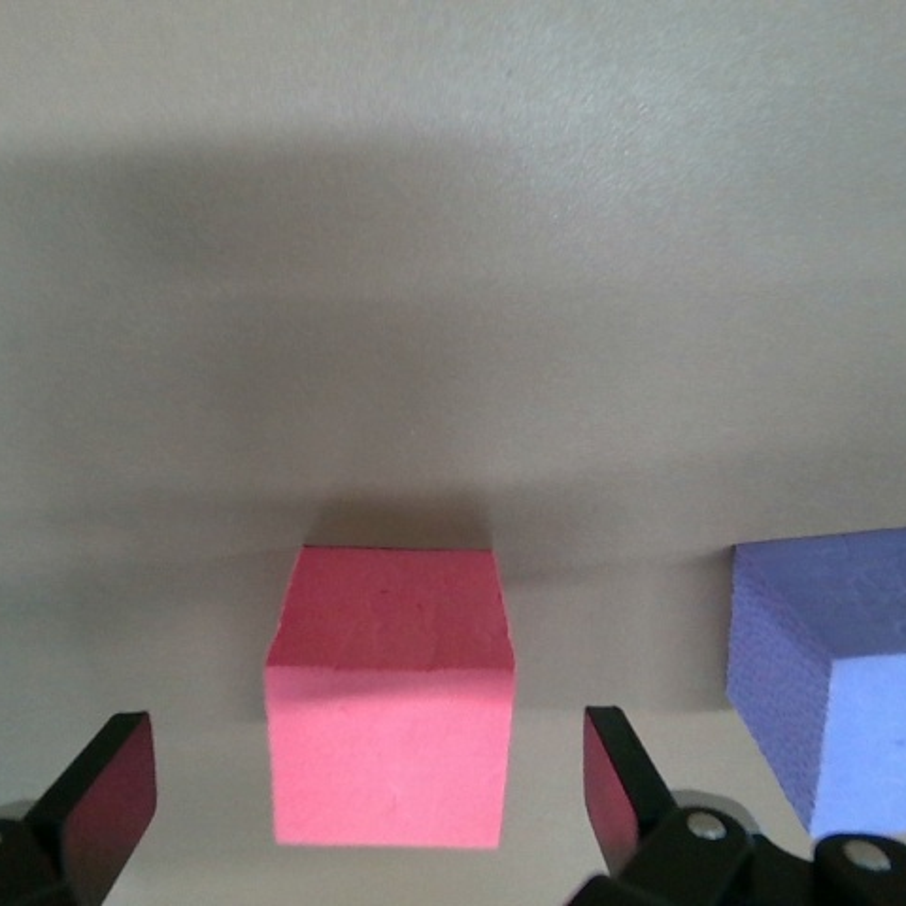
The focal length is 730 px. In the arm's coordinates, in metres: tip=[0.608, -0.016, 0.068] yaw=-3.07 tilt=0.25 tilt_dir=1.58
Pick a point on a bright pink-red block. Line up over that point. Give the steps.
Bright pink-red block: pixel (389, 661)
Where the gripper would land: (373, 681)
Gap right in the picture ≈ 0.004 m
Gap up in the picture ≈ 0.003 m
Picture right, in the arm's axes = (cos(yaw), sin(yaw)) = (cos(-3.07), sin(-3.07)) = (-0.997, -0.072)
Picture up, in the arm's axes = (-sin(yaw), cos(yaw)) = (0.072, -0.997)
Move = gap right × picture right + gap up × picture up = 0.004 × (-0.997, -0.072) + 0.003 × (0.072, -0.997) = (-0.004, -0.003) m
Goal = tip + move = (0.608, -0.016) + (-0.004, -0.003) = (0.604, -0.019) m
Length of the move = √((-0.004)² + (-0.003)²) = 0.005 m
Lined up already (within 0.02 m)? 0.005 < 0.02, so yes
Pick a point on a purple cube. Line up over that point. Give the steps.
Purple cube: pixel (872, 659)
Where the gripper would land: (373, 681)
Gap right in the picture ≈ 0.122 m
Gap up in the picture ≈ 0.004 m
Picture right, in the arm's axes = (cos(yaw), sin(yaw)) = (cos(-3.07), sin(-3.07)) = (-0.997, -0.072)
Picture up, in the arm's axes = (-sin(yaw), cos(yaw)) = (0.072, -0.997)
Move = gap right × picture right + gap up × picture up = 0.122 × (-0.997, -0.072) + 0.004 × (0.072, -0.997) = (-0.121, -0.013) m
Goal = tip + move = (0.608, -0.016) + (-0.121, -0.013) = (0.487, -0.029) m
Length of the move = √((-0.121)² + (-0.013)²) = 0.122 m
Lined up already (within 0.02 m)? 0.122 ≥ 0.02, so no
